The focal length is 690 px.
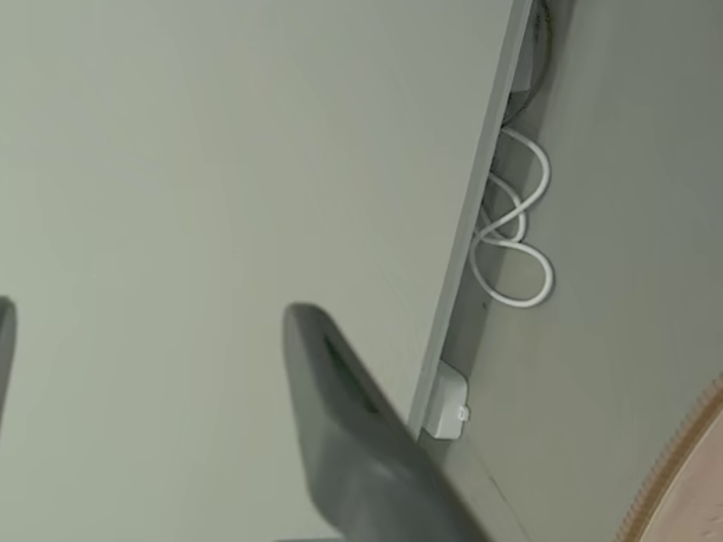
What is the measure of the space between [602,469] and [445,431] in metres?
0.277

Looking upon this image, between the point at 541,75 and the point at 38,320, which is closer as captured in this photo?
the point at 38,320

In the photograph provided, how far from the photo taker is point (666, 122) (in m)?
0.697

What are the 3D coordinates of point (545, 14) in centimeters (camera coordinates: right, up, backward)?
(19.6, 28.4, -84.5)

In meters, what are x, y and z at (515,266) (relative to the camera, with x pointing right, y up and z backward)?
(0.175, 0.005, -0.903)

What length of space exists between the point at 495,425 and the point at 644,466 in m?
0.243

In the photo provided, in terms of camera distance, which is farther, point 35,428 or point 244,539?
point 244,539

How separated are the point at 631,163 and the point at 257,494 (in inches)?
23.96

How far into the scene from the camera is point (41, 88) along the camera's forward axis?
0.622 meters

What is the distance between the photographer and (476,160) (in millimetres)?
829

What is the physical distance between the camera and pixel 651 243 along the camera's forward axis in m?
0.712

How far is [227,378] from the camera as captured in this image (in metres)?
0.851

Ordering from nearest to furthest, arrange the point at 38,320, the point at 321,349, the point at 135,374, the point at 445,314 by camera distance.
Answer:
the point at 321,349 < the point at 38,320 < the point at 135,374 < the point at 445,314

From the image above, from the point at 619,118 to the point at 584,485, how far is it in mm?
371

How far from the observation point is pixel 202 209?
73.9 cm

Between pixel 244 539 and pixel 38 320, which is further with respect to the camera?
pixel 244 539

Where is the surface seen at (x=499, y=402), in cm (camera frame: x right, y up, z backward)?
(16.4, -16.4, -92.8)

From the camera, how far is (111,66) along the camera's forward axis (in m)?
0.640

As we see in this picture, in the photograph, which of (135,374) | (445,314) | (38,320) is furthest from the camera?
(445,314)

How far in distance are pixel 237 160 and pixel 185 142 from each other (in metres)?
0.060

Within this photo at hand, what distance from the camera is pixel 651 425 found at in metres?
0.710

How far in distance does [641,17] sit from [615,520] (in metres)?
0.476

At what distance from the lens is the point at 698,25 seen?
2.181 feet
